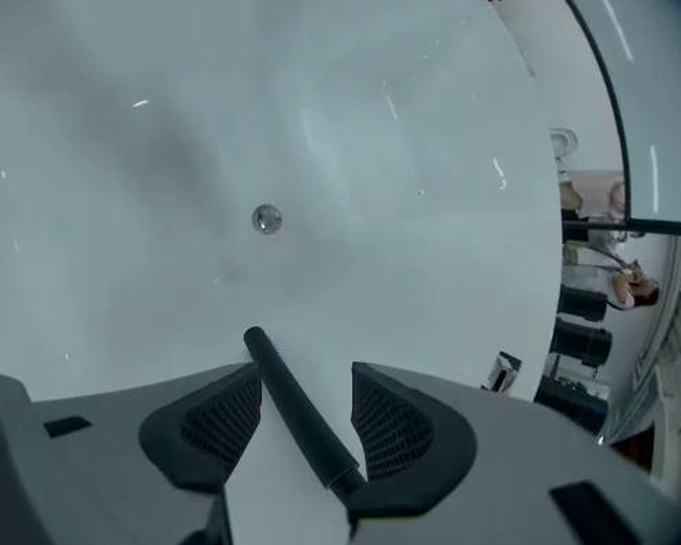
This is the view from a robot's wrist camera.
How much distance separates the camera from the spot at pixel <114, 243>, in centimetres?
About 29.6 centimetres.
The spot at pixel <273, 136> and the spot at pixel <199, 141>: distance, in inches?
About 7.1 inches.
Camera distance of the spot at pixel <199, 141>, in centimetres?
About 35.3 centimetres.
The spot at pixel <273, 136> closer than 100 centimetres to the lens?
Yes.
